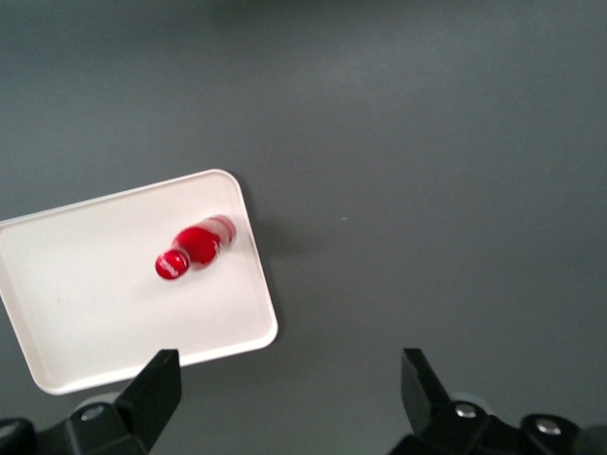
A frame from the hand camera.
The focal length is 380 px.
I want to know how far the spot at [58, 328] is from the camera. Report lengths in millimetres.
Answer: The camera is 564 mm from the spot at [58, 328].
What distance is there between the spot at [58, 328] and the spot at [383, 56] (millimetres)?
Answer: 613 mm
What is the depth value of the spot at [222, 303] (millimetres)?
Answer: 555 mm from the camera.
